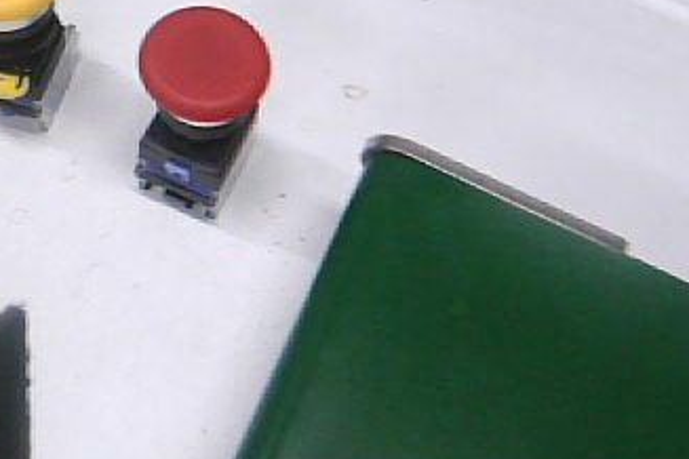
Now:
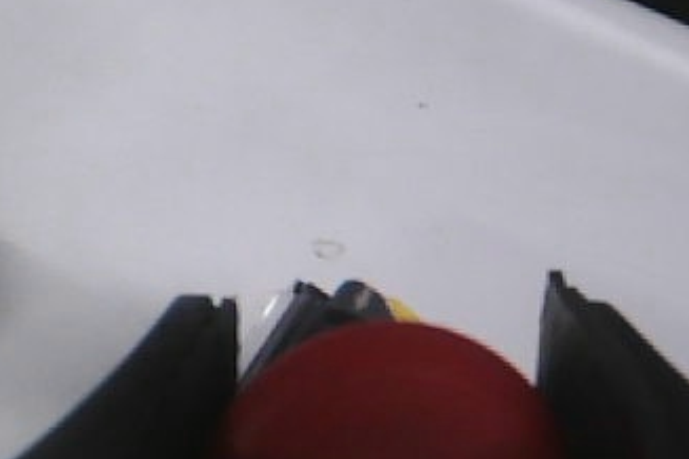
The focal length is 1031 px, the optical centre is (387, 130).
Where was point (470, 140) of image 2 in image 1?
[455, 23]
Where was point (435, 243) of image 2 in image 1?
[428, 91]
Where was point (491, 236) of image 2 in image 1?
[473, 90]
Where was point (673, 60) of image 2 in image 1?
out of view
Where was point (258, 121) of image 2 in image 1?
out of view
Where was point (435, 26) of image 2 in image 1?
out of view
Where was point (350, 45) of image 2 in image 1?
out of view
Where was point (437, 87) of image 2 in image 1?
out of view
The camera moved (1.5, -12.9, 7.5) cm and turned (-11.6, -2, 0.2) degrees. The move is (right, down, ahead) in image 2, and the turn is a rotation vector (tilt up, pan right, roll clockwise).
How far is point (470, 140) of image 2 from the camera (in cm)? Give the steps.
In image 1: (455, 23)
Lens distortion: small
With the camera's turn undone = (455, 23) rotated by (11.6, 2, -0.2) degrees = (494, -197)
Parallax in y = -197 - 140 = -337 px
Pixels from centre = -197 - 130 = -327 px
Depth = (focal length × move down - pixels from centre × move ahead) / parallax = (1031 × (-12.9) - (-327) × 7.5) / (-337) = (-13299.9 - (-2452.5)) / (-337) = -10847.4 / (-337) = 32.2 cm
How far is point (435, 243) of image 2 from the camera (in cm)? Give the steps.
In image 1: (428, 91)
Lens distortion: small
With the camera's turn undone = (428, 91) rotated by (11.6, 2, -0.2) degrees = (465, -123)
Parallax in y = -123 - 243 = -366 px
Pixels from centre = -123 - 130 = -253 px
Depth = (focal length × move down - pixels from centre × move ahead) / parallax = (1031 × (-12.9) - (-253) × 7.5) / (-366) = (-13299.9 - (-1897.5)) / (-366) = -11402.4 / (-366) = 31.2 cm
